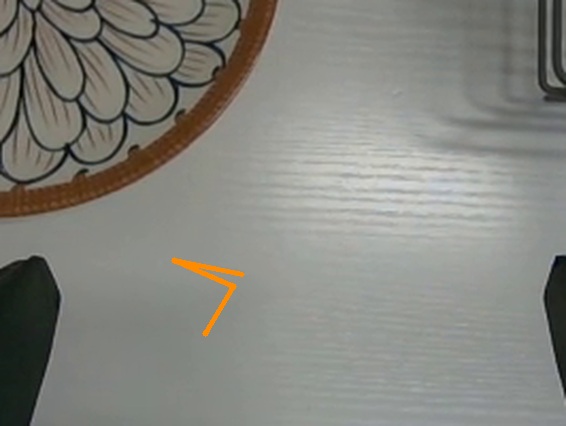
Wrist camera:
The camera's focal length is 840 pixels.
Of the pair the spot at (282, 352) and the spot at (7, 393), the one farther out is the spot at (282, 352).
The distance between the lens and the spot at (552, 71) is 0.358 m.
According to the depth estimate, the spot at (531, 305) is 0.355 m from the camera.
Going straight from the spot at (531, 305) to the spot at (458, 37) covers 0.120 m.
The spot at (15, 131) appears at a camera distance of 0.319 m.
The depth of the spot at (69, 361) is 0.330 m.
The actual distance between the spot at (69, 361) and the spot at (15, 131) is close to 0.090 m.
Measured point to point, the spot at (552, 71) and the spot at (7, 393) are 0.293 m apart.
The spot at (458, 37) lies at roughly 0.353 m from the camera.
